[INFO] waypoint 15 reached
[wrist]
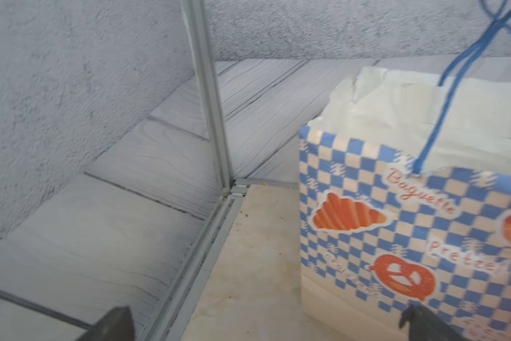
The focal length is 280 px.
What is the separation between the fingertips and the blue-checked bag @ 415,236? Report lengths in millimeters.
approx 148 millimeters
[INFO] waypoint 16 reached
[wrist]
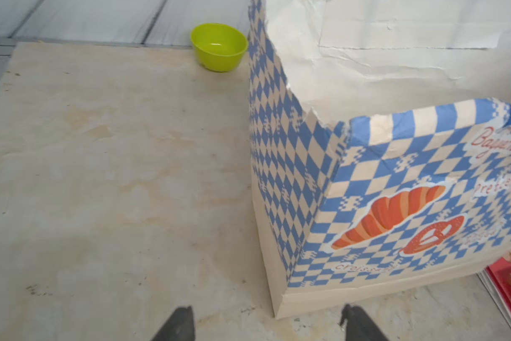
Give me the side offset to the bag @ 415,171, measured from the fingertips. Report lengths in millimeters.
78 millimeters to the right.
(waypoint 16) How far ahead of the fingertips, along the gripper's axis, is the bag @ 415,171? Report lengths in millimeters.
Roughly 61 millimeters.
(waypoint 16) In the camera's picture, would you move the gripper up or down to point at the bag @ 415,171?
Should be up.
